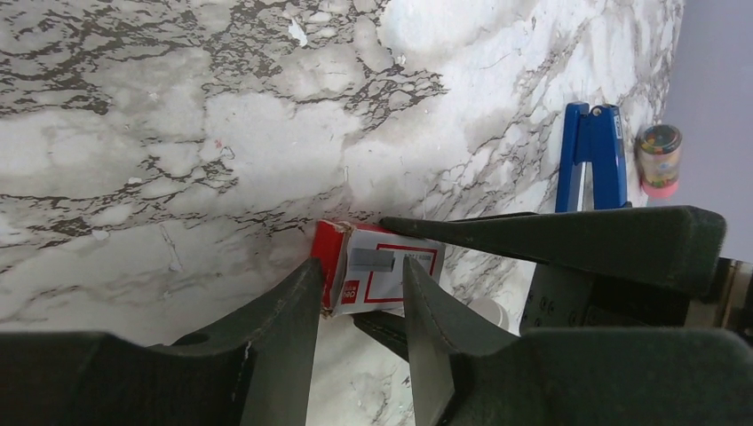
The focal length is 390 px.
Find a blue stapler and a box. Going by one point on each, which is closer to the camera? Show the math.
Blue stapler: pixel (591, 135), depth ~ 31.2 cm
Box: pixel (361, 252), depth ~ 15.9 cm
Compare the depths: 15.9 < 31.2
Closer to the camera: box
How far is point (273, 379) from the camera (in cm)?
7.6
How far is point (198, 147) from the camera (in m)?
0.122
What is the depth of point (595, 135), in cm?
31.1
